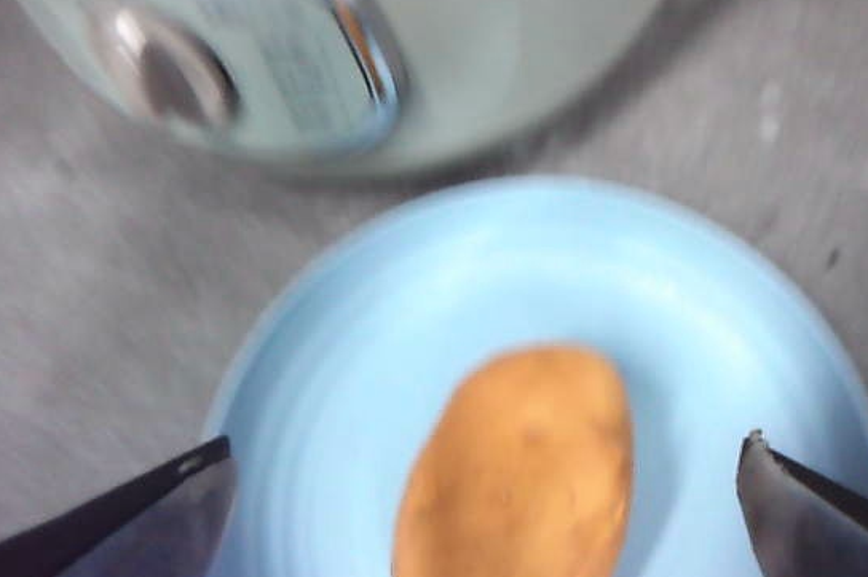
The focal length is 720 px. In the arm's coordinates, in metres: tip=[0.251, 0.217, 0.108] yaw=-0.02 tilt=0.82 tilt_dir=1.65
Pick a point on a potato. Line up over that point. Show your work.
Potato: at (517, 502)
Spot straight below the gripper: (503, 500)
Offset right in the picture ≈ 0.003 m
Offset up in the picture ≈ -0.001 m
Picture right, in the arm's axes = (cos(yaw), sin(yaw)) = (cos(-0.02), sin(-0.02)) = (1.000, -0.020)
Picture up, in the arm's axes = (-sin(yaw), cos(yaw)) = (0.020, 1.000)
Move = offset right × picture right + offset up × picture up = 0.003 × (1.000, -0.020) + (-0.001) × (0.020, 1.000) = (0.003, -0.001) m
Target = tip + move = (0.251, 0.217) + (0.003, -0.001) = (0.254, 0.216) m
Length of the move = √(0.003² + (-0.001)²) = 0.003 m
Lined up before moving (within 0.02 m)? 0.003 < 0.02, so yes
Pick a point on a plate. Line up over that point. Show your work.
Plate: at (717, 305)
Spot straight below the gripper: (503, 500)
Offset right in the picture ≈ 0.067 m
Offset up in the picture ≈ 0.072 m
Picture right, in the arm's axes = (cos(yaw), sin(yaw)) = (cos(-0.02), sin(-0.02)) = (1.000, -0.020)
Picture up, in the arm's axes = (-sin(yaw), cos(yaw)) = (0.020, 1.000)
Move = offset right × picture right + offset up × picture up = 0.067 × (1.000, -0.020) + 0.072 × (0.020, 1.000) = (0.068, 0.071) m
Target = tip + move = (0.251, 0.217) + (0.068, 0.071) = (0.319, 0.288) m
Length of the move = √(0.068² + 0.071²) = 0.098 m
Lined up before moving (within 0.02 m)? 0.098 ≥ 0.02, so no
